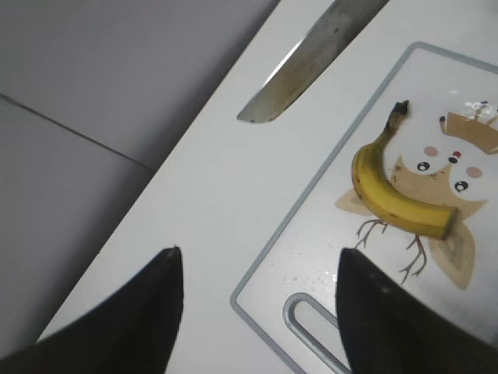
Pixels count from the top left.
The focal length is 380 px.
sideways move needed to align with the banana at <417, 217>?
right: 147 millimetres

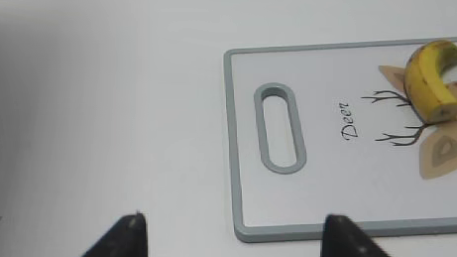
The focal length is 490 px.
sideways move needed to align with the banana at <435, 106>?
right: 182 millimetres

